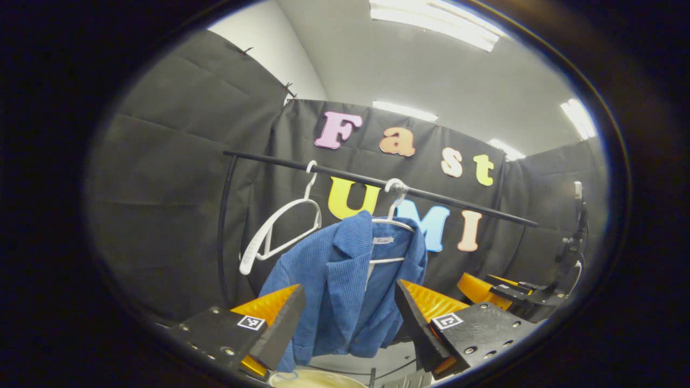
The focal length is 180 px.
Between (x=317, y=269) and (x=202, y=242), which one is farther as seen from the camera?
(x=202, y=242)

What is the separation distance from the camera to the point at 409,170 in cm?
106.0

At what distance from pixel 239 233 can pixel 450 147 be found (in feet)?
5.304

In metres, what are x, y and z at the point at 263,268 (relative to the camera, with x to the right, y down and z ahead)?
(-0.517, 0.510, 0.911)

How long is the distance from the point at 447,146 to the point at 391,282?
1.151 m

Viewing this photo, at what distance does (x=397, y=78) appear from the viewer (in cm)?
184.7

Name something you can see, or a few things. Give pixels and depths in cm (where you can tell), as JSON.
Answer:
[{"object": "hamper", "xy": [312, 380]}, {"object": "black rail", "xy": [378, 183], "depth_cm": 37.0}, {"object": "blue corduroy jacket", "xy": [345, 279], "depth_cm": 23.5}, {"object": "white hanger", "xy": [391, 221]}]

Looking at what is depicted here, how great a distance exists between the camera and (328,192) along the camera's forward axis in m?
1.067

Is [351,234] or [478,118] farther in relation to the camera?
[478,118]

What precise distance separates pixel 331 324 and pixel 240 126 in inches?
45.76

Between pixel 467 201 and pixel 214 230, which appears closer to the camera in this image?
pixel 214 230

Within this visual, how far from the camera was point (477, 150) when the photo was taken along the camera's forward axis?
101.4 cm

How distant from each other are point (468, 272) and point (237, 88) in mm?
2053

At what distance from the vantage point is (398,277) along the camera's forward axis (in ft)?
1.162

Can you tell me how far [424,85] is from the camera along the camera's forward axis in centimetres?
179.3

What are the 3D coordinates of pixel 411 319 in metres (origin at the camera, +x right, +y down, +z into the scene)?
(0.044, 0.094, 0.081)

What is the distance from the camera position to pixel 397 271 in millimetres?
366

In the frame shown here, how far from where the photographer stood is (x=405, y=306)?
0.330 feet
